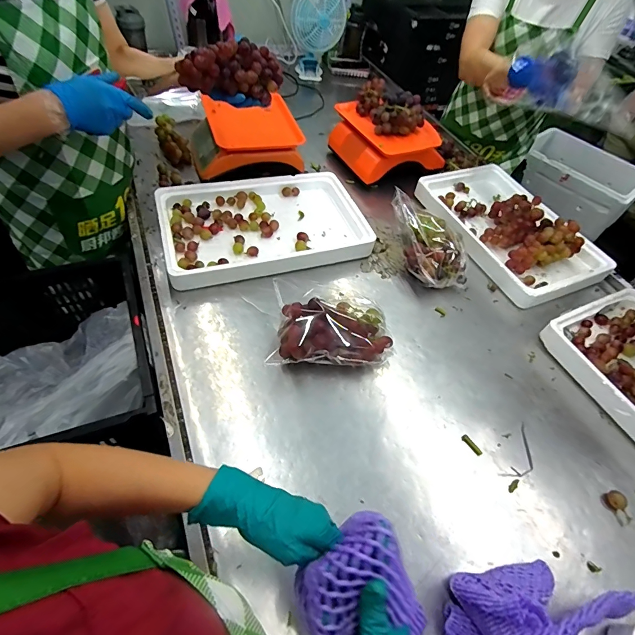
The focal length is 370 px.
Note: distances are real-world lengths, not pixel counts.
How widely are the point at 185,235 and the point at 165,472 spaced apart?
25.84 inches

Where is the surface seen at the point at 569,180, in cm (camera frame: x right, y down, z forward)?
(128.0, -69.5, 189.3)

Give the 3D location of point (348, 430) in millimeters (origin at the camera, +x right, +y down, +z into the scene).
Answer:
(54, 198, 651)

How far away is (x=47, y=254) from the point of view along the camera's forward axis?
916mm

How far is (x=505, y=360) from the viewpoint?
79.8 cm

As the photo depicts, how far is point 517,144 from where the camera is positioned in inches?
55.27

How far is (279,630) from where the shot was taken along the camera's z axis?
0.475m

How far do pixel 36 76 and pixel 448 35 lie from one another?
1.774 metres

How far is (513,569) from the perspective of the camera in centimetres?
53.6

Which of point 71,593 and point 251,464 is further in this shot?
point 251,464

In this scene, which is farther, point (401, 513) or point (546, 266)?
point (546, 266)

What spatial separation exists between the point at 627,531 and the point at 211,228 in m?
0.999

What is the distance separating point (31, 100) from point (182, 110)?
908mm

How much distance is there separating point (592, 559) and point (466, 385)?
1.036 ft

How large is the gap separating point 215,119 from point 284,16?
1.070 metres

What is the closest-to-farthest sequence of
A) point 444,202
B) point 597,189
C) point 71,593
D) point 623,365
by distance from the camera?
point 71,593, point 623,365, point 444,202, point 597,189

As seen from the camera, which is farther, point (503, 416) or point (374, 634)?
point (503, 416)

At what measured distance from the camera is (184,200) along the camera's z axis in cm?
95.8

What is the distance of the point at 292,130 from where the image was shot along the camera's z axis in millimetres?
1050

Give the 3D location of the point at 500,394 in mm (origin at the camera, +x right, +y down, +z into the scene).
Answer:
(365, 153, 743)

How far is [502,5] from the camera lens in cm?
114.7

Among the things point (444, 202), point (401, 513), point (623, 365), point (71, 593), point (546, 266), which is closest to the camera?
point (71, 593)

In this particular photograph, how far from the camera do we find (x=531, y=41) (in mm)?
1158
